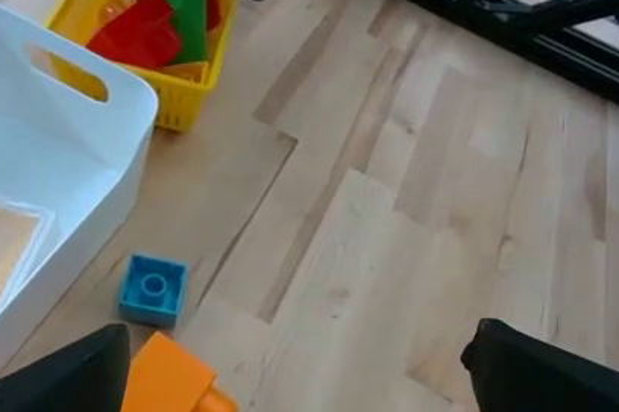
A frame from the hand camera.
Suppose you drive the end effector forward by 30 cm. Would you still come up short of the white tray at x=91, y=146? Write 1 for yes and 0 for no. 0
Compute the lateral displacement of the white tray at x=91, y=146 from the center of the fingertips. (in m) 0.114 m to the left
